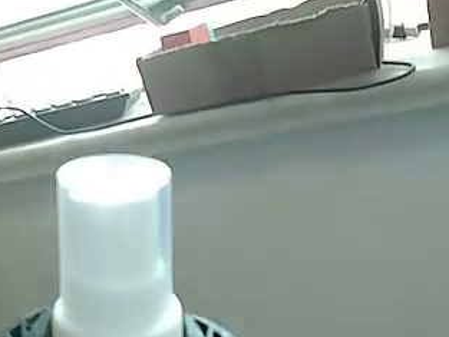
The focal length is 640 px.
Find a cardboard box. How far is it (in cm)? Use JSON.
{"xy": [324, 40], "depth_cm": 44.4}
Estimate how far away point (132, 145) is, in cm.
52.9
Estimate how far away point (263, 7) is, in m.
0.90
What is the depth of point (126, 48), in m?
1.03
